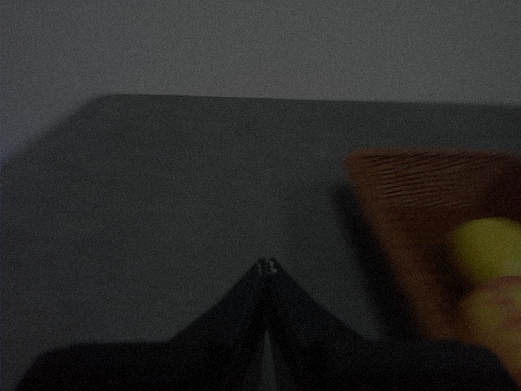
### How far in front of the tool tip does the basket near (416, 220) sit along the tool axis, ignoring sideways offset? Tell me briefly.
22.9 centimeters more.

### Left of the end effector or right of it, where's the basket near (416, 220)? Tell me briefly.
Right!

